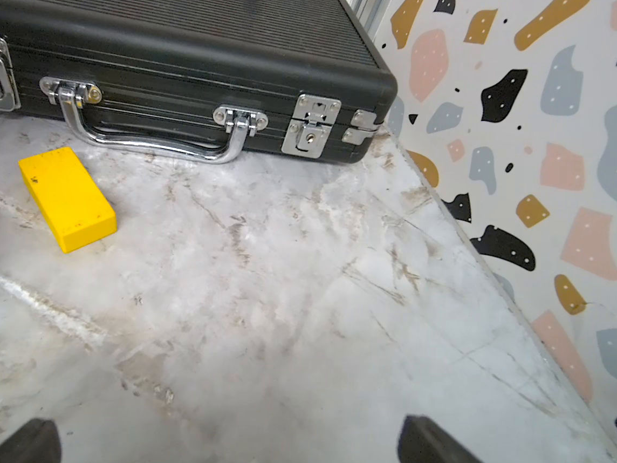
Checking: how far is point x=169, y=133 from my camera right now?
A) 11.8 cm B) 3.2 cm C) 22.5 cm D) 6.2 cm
C)
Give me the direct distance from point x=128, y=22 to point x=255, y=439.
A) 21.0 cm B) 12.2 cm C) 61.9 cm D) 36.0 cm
A)
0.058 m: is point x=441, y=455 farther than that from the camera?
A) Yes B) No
A)
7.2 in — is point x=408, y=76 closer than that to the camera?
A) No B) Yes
A)
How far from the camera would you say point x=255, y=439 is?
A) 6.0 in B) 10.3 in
A)
